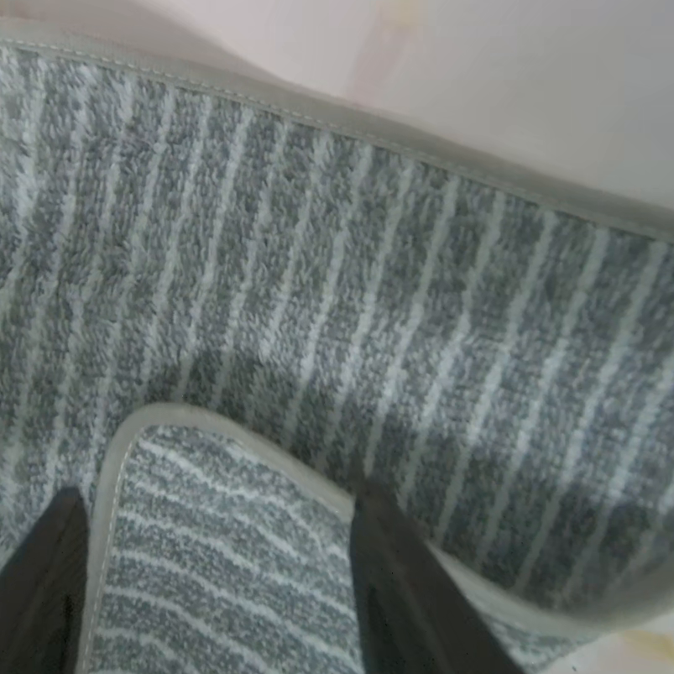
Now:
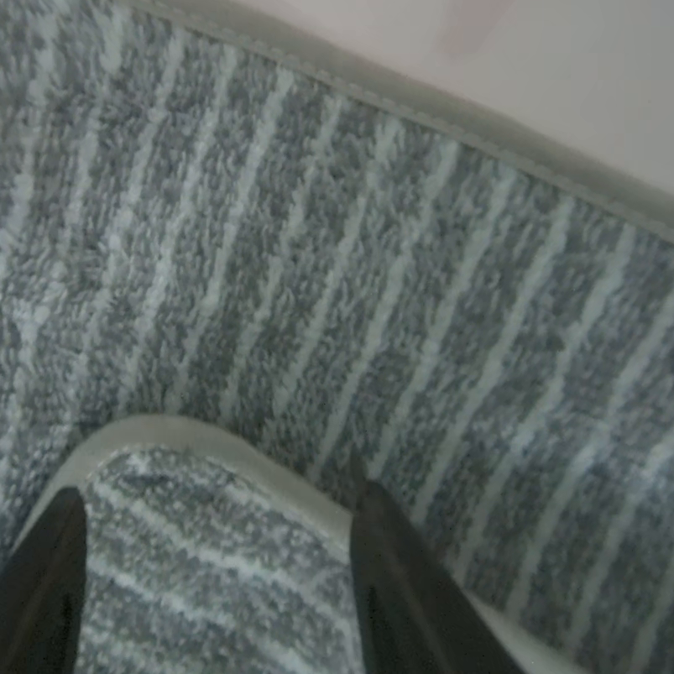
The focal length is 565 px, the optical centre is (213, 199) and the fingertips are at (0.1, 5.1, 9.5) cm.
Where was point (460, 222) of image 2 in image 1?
[379, 202]
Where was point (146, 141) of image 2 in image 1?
[154, 166]
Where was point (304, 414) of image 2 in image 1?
[283, 360]
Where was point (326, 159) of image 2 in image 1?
[280, 166]
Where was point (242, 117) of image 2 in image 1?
[220, 143]
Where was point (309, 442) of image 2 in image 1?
[288, 382]
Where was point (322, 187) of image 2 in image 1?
[280, 186]
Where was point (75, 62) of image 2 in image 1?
[101, 116]
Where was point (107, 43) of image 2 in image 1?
[122, 101]
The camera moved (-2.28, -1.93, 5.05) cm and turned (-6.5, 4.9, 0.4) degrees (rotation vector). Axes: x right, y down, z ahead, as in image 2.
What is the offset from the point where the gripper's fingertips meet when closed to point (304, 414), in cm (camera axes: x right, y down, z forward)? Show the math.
In image 1: (283, 360)
Lens distortion: small
Corrected for the turn = (283, 360) rotated by (6.5, -4.9, -0.4) degrees = (234, 291)
Shift in y = 291 − 414 = -123 px
Pixels from centre = 291 − 199 = 92 px
Depth = (focal length × move down − pixels from centre × move ahead) ÷ shift = (565 × (-1.93) − 92 × 5.05) ÷ (-123) = (-1090.45 − 464.6) ÷ (-123) = -1555.05 ÷ (-123) = 12.6 cm
Right of the camera ≈ 2.0 cm
Down from the camera ≈ 4.5 cm
Offset = (right, down, depth) − fingertips = (2.0, 4.5, 12.6) − (0.1, 5.1, 9.5) = (1.9, -0.6, 3.1) cm
If I closed now, would that point be between the fingertips? no
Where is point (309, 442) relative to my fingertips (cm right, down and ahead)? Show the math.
In image 1: (288, 382)
Lens distortion: small
Corrected for the turn = (288, 382) rotated by (6.5, -4.9, -0.4) degrees = (239, 312)
Shift in y = 312 − 442 = -130 px
Pixels from centre = 312 − 199 = 113 px
Depth = (focal length × move down − pixels from centre × move ahead) ÷ shift = (565 × (-1.93) − 113 × 5.05) ÷ (-130) = (-1090.45 − 570.65) ÷ (-130) = -1661.1 ÷ (-130) = 12.8 cm
Right of the camera ≈ 2.2 cm
Down from the camera ≈ 5.1 cm
Offset = (right, down, depth) − fingertips = (2.2, 5.1, 12.8) − (0.1, 5.1, 9.5) = (2.1, 0.0, 3.3) cm
If I closed now, would that point be between the fingertips? no
